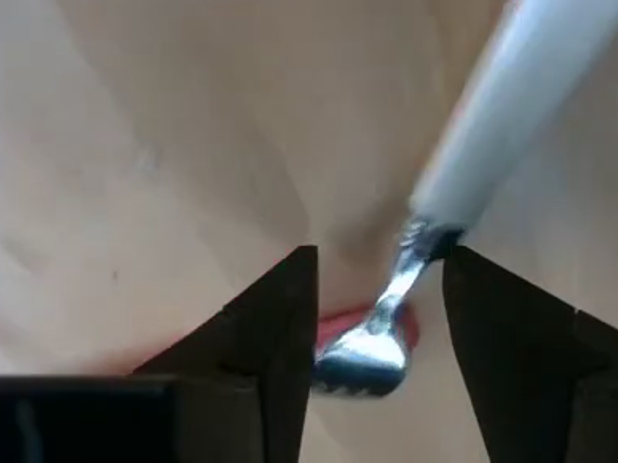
Listing the red handle at (345, 323) and the white-handled utensil at (546, 48) by position from left to right, someone accidentally reversed the order. Which ended up last, the red handle at (345, 323) or the white-handled utensil at (546, 48)? Answer: the red handle
In a mirrored copy of this image, which would be further left, the red handle at (345, 323) or the white-handled utensil at (546, 48)? Answer: the white-handled utensil
If a depth cutoff kept only the closer of the white-handled utensil at (546, 48) and the red handle at (345, 323), would the white-handled utensil at (546, 48) be kept? Answer: yes
